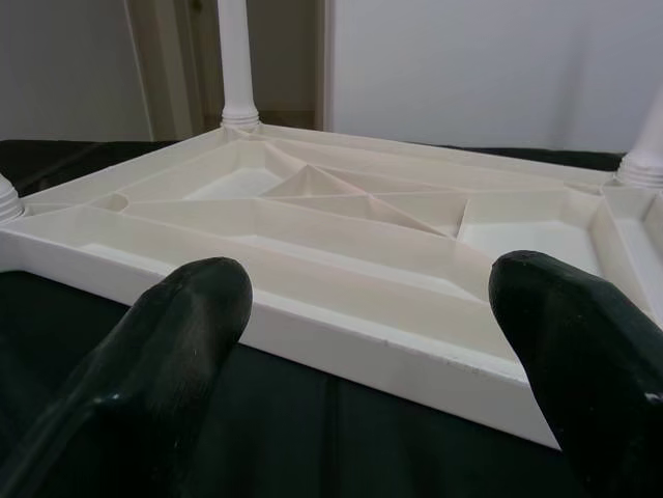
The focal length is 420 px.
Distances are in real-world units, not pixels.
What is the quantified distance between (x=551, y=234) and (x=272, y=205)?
21.8 cm

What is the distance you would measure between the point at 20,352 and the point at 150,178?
18.4 centimetres

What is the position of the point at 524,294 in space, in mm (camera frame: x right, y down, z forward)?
(39, 9, 86)

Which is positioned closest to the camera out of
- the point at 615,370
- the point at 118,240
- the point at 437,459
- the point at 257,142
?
the point at 615,370

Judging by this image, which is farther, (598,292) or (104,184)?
(104,184)

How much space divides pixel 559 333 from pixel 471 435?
12.3 cm

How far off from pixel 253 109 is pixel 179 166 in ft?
0.46

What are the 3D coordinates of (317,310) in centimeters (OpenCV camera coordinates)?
(-0.9, 3.1, 20.9)

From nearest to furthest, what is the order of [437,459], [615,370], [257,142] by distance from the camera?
1. [615,370]
2. [437,459]
3. [257,142]

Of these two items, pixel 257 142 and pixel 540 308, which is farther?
pixel 257 142

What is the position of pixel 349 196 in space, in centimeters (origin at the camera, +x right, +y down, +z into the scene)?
(1.1, -3.9, 31.5)

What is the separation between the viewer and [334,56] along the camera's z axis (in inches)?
23.01

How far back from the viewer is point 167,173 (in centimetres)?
37.8

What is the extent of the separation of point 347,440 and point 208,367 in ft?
0.40

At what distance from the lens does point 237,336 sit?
0.10m

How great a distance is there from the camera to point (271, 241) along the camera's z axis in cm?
30.5

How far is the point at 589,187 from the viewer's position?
0.36m

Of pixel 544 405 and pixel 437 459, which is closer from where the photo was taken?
pixel 544 405

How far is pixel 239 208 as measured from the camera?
11.91 inches

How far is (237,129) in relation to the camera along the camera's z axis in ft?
1.58

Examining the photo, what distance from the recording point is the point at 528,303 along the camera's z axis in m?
0.08

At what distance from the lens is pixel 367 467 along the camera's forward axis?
0.17m

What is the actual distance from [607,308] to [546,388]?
0.02 meters
